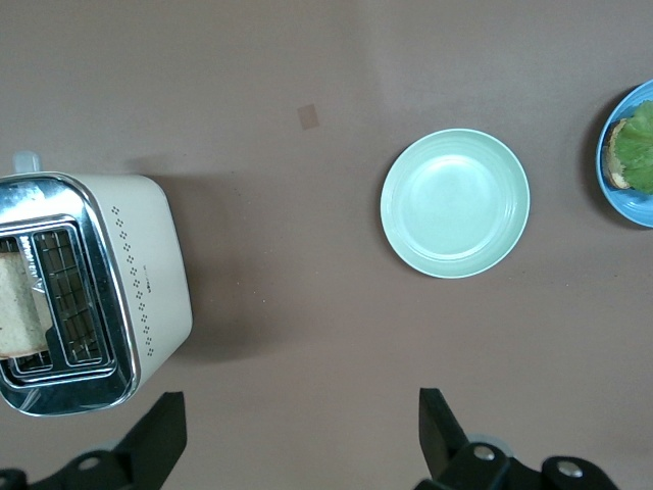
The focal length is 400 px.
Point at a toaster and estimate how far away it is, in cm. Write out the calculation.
Position in the image: (96, 303)
Endpoints: (95, 176), (95, 409)
Span in pixels = 409 − 176 = 233 px
Real span ≈ 24.6 cm
Distance from the camera = focal length × real span / span in pixels = 400 × 24.6 / 233 = 42.2 cm
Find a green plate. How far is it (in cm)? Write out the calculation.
Position in the image: (454, 196)
Endpoints: (381, 203), (529, 203)
Span in pixels = 529 − 381 = 148 px
Real span ≈ 20.0 cm
Distance from the camera = focal length × real span / span in pixels = 400 × 20.0 / 148 = 54.1 cm
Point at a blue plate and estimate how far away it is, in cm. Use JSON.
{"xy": [631, 203], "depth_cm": 53.5}
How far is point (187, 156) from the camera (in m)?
0.541
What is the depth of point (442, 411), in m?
0.128
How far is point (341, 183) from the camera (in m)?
0.545
